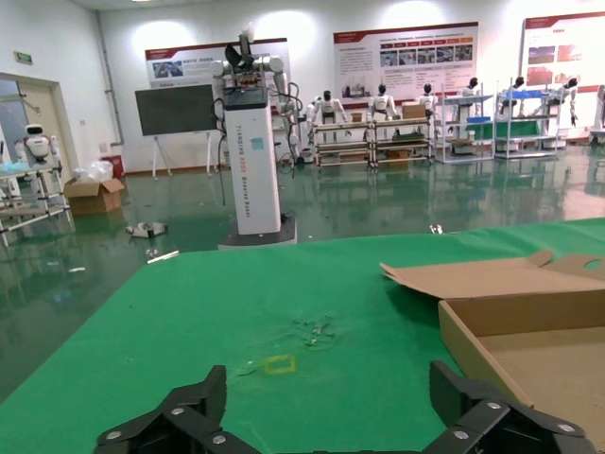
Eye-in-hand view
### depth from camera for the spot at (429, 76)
Depth: 645.5 cm.

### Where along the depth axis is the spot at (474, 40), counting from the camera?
The depth is 627.3 cm.

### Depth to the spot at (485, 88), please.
Depth: 638.9 cm.

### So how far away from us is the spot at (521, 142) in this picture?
Roughly 586.1 cm from the viewpoint.

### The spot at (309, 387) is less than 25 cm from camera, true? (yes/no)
No.

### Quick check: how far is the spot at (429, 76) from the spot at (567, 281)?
Roughly 673.8 cm.

